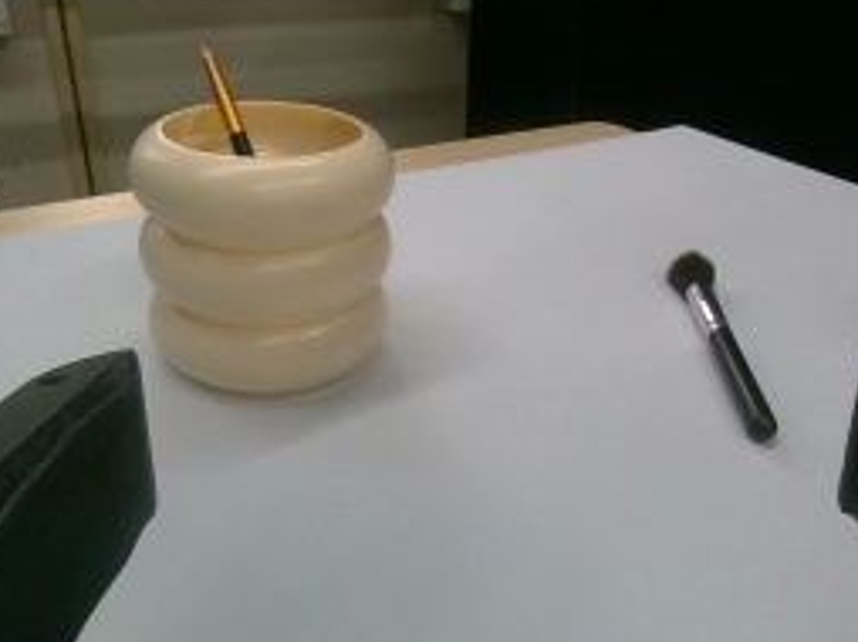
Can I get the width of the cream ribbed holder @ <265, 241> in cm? 9.7
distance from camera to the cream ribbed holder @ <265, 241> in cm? 26.2
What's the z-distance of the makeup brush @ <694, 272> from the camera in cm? 40.2
